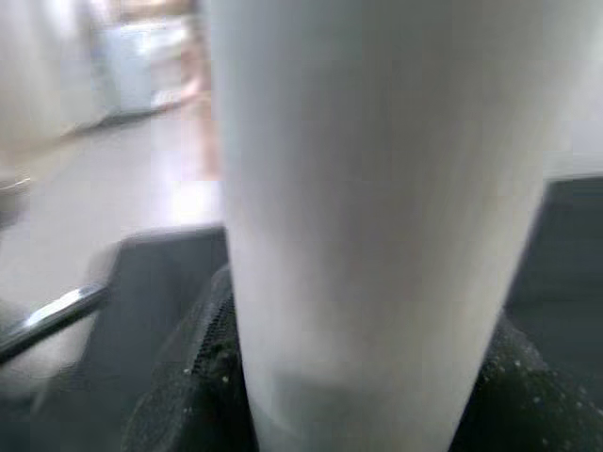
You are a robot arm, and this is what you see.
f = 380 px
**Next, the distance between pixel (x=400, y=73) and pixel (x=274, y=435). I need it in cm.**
About 5.5cm, straight-line.

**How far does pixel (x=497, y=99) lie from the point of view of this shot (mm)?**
That's 41mm.

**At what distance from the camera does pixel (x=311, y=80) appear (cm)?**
About 4.3cm from the camera.

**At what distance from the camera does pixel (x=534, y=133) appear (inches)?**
About 1.8in.

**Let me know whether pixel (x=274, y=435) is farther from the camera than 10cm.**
No.

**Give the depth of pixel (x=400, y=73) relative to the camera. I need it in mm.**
It's about 41mm away.

